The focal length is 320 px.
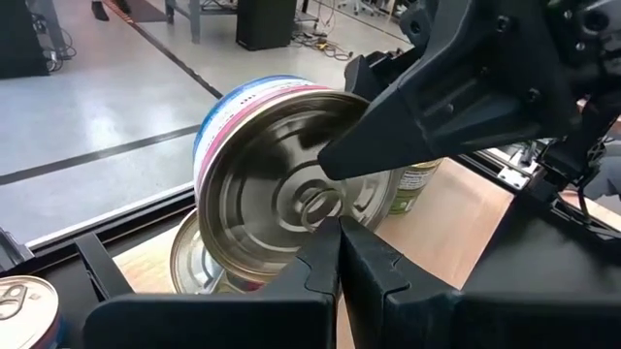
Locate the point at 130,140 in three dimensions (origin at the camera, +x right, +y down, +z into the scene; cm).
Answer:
(-108.5, -22.2, 186.0)

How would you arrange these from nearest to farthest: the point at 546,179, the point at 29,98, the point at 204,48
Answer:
the point at 546,179, the point at 29,98, the point at 204,48

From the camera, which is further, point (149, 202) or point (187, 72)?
point (187, 72)

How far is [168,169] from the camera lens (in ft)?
5.70

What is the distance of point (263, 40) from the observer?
334.8 cm

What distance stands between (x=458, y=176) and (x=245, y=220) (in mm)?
355

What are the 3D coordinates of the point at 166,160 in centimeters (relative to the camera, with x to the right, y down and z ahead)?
(-83.1, -9.6, 178.1)

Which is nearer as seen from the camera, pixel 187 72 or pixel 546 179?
pixel 546 179

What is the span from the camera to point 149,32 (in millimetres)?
3166

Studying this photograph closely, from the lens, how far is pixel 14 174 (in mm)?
1493

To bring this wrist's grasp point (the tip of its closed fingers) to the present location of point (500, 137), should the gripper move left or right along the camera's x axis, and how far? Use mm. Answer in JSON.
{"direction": "right", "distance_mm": 56}

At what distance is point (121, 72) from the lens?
2.46 metres

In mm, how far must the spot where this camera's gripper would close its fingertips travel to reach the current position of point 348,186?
31

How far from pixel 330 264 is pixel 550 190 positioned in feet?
2.37

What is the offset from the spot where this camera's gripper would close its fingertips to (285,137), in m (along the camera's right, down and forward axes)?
(-0.020, -0.034, 0.008)

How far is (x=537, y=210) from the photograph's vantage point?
0.64m

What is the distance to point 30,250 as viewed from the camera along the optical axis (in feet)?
1.14

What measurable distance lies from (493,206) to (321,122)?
33.1 centimetres

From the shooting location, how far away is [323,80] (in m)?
3.13

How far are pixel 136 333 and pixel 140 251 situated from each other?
22.7cm

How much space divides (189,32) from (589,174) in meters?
3.71

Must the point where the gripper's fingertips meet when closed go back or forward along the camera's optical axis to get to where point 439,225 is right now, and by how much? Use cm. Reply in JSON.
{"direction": "forward", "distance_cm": 21.9}

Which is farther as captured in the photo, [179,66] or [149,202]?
[179,66]

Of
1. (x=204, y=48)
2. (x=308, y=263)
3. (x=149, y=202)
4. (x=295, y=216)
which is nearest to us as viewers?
(x=308, y=263)

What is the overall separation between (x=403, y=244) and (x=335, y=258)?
0.24m

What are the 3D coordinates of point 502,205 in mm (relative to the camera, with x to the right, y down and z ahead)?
(230, 34, 378)

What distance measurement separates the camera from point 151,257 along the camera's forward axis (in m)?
0.23
